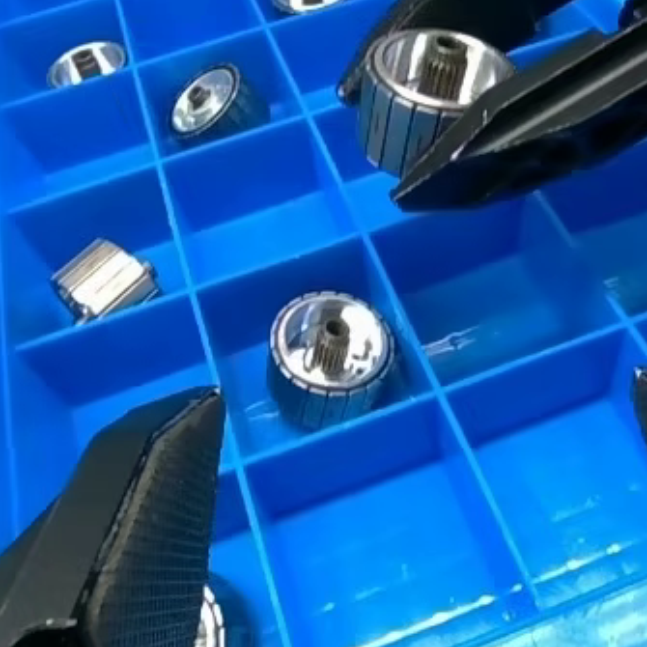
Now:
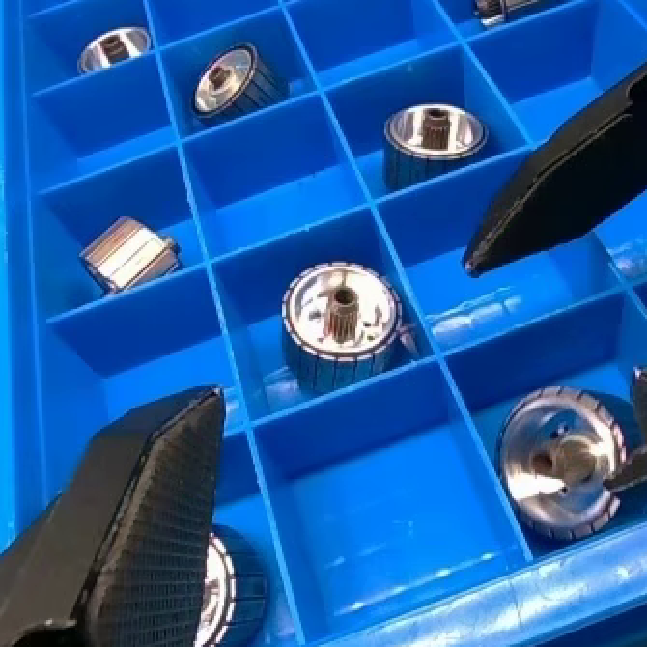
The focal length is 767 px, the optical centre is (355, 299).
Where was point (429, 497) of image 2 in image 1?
[423, 538]
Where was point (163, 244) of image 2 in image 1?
[141, 268]
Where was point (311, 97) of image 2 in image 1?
[297, 121]
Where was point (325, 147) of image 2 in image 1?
[311, 173]
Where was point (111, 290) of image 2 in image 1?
[84, 317]
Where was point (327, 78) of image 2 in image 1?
[313, 101]
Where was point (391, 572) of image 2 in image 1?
[386, 618]
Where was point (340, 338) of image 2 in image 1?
[330, 371]
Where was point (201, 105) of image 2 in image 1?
[179, 125]
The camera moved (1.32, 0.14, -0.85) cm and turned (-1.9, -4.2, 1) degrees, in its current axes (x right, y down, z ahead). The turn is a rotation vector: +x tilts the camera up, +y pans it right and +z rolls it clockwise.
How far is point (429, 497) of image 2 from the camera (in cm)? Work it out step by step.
In image 1: (423, 538)
Lens distortion: small
Corrected for the turn = (423, 538) rotated by (1.9, 4.2, -1) degrees = (483, 511)
Shift in x = 483 - 429 = 54 px
Pixels from centre = 483 - 355 = 128 px
Depth = (focal length · move right - pixels from centre · move ahead) / shift = (767 · 1.32 - 128 · (-0.85)) / 54 = (1012.44 - (-108.8)) / 54 = 1121.24 / 54 = 20.8 cm
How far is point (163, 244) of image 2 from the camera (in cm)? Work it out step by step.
In image 1: (141, 268)
Lens distortion: small
Corrected for the turn = (141, 268) rotated by (1.9, 4.2, -1) degrees = (199, 246)
Shift in x = 199 - 163 = 36 px
Pixels from centre = 199 - 355 = -156 px
Depth = (focal length · move right - pixels from centre · move ahead) / shift = (767 · 1.32 - (-156) · (-0.85)) / 36 = (1012.44 - 132.6) / 36 = 879.84 / 36 = 24.4 cm
